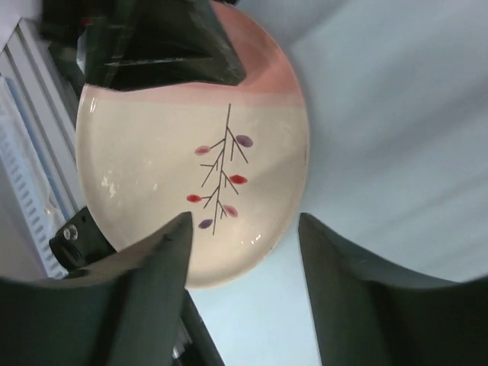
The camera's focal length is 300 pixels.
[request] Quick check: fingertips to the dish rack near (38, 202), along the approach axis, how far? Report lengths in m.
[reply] 0.104 m
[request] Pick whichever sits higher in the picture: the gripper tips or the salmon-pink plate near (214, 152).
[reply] the salmon-pink plate near (214, 152)
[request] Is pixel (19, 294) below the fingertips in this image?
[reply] yes
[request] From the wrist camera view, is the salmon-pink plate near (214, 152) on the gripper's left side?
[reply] yes
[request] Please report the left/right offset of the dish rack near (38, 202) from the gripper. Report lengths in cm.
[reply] 22.1 cm to the left
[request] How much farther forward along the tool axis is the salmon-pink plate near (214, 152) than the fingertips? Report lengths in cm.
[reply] 6.9 cm
